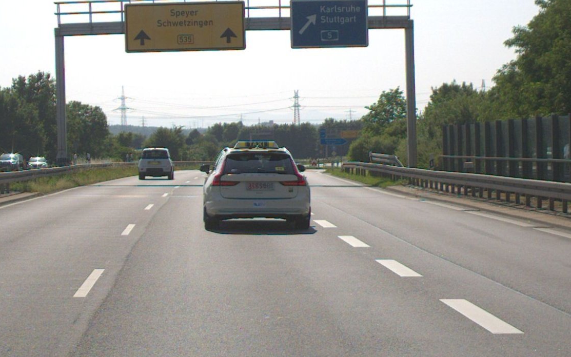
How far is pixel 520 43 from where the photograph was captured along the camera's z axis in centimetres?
7863

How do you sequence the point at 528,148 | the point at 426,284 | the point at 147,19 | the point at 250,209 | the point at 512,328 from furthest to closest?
the point at 147,19
the point at 528,148
the point at 250,209
the point at 426,284
the point at 512,328

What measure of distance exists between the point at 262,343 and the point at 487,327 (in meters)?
2.32

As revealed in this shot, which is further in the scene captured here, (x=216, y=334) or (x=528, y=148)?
(x=528, y=148)

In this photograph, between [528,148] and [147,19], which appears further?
[147,19]

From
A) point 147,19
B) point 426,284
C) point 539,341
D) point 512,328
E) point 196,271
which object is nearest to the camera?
point 539,341

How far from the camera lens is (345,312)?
16.0 metres

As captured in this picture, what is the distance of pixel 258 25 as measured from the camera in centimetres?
7638

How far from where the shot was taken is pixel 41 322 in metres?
15.0

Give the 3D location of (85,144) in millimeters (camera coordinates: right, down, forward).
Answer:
(-8735, -1449, 76626)

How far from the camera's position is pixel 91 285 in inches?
747

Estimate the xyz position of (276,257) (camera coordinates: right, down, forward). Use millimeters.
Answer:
(-121, 1069, 23849)

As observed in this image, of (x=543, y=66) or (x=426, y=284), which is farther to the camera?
(x=543, y=66)

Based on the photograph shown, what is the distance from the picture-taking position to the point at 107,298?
17.4 metres

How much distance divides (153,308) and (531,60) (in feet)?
213

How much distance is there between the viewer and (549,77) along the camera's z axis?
77856 millimetres

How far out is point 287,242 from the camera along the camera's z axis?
89.4 ft

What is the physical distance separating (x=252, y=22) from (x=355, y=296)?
194ft

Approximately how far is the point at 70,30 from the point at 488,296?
60.1 meters

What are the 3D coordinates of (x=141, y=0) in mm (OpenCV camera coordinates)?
(-6287, -7736, 76780)

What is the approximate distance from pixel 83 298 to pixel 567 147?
84.4ft

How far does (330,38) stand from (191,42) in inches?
238

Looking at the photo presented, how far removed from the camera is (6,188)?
49622 millimetres
